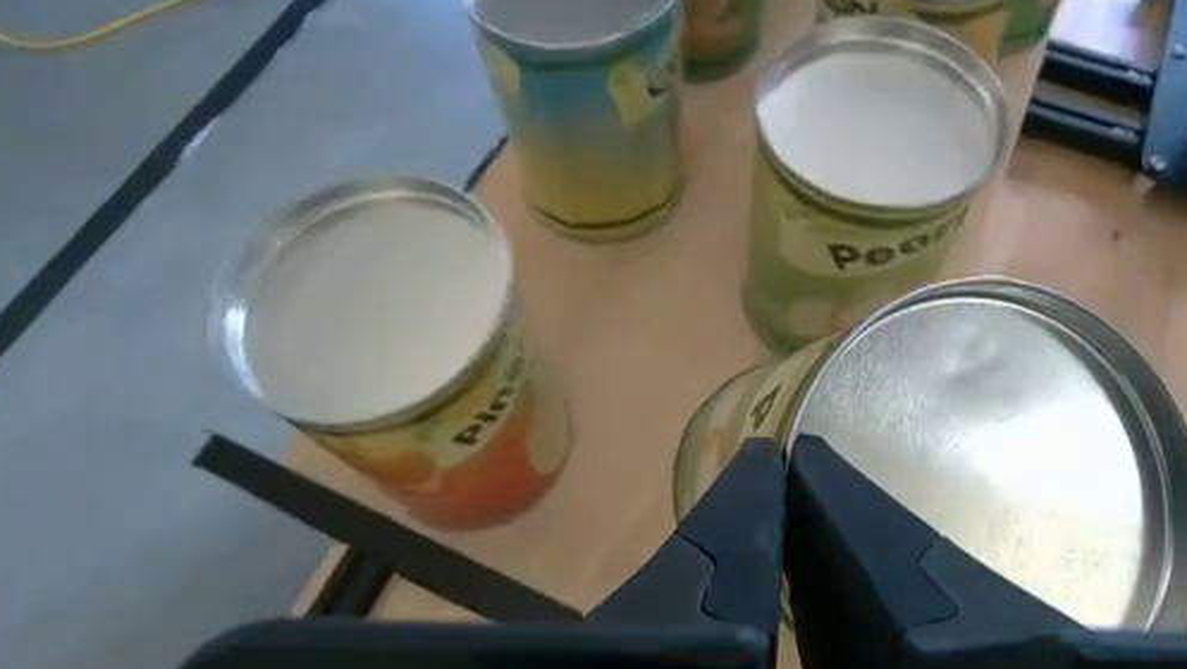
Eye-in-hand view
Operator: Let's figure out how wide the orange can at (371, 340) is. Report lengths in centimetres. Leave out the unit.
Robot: 6.4
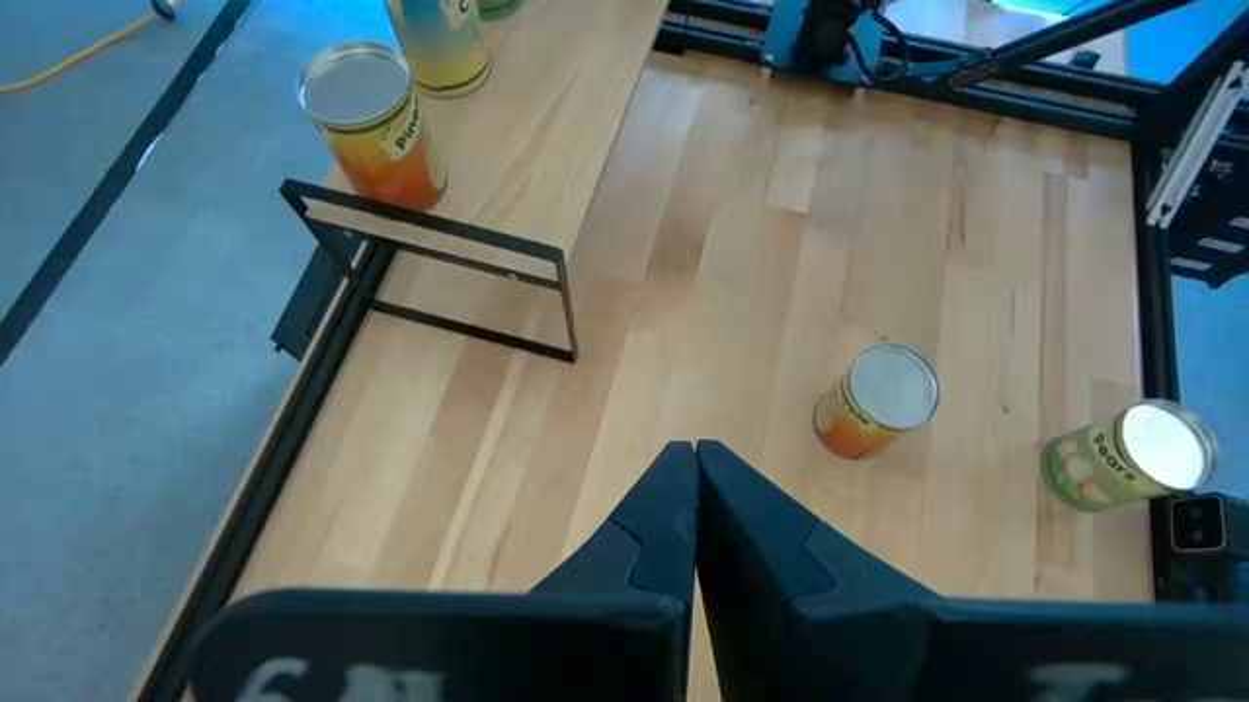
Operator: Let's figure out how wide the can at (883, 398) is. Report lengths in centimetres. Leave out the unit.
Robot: 5.8
